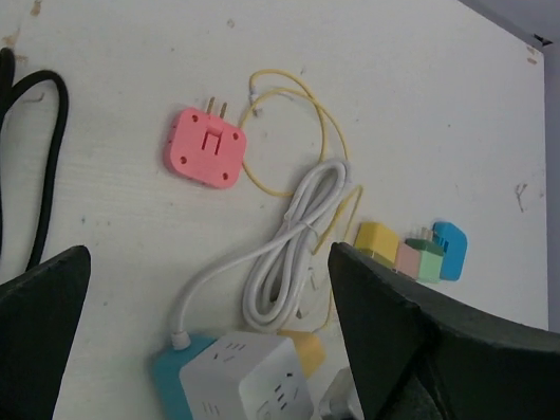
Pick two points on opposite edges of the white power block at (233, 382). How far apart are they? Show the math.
Physical size ≈ 8.3 cm
Opposite edges: (181, 382), (305, 382)
Size in the image = 305 - 181 = 124 px
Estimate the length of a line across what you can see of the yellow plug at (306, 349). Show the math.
Physical size ≈ 3.6 cm
Opposite edges: (295, 331), (318, 367)
Size in the image = √((318 - 295)² + (367 - 331)²) = 43 px
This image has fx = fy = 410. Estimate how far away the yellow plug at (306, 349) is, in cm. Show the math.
Depth = focal length · physical size / size in the image = 410 · 3.6 / 43 = 34.3 cm
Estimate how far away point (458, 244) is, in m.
0.51
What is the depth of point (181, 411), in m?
0.29
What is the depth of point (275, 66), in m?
0.40
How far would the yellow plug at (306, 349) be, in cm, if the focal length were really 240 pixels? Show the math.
Depth = focal length · physical size / size in the image = 240 · 3.6 / 43 = 20.1 cm
